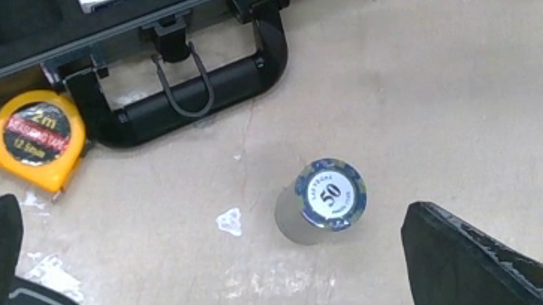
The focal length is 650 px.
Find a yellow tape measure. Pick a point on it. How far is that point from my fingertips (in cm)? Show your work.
Where the fingertips would meet: pixel (211, 211), depth ≈ 14.8 cm
Yellow tape measure: pixel (35, 142), depth ≈ 38.7 cm
Ahead = object depth - fingertip depth = 38.7 - 14.8 = 23.9 cm
Right of the fingertips ≈ -11.8 cm
Down from the fingertips ≈ -0.1 cm
Straight-line distance = sqrt(ahead^2 + right^2 + down^2) = sqrt(23.9^2 + (-11.8)^2 + (-0.1)^2) = 26.7 cm
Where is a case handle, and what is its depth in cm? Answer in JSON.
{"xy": [121, 127], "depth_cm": 39.5}
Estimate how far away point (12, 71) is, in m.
0.37
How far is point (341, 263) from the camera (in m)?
0.41
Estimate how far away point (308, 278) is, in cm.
40.0
